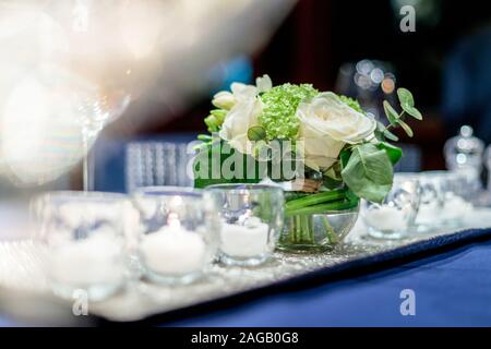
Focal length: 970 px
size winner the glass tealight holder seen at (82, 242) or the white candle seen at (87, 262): the glass tealight holder
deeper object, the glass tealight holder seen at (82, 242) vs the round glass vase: the round glass vase
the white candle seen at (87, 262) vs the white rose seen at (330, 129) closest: the white candle
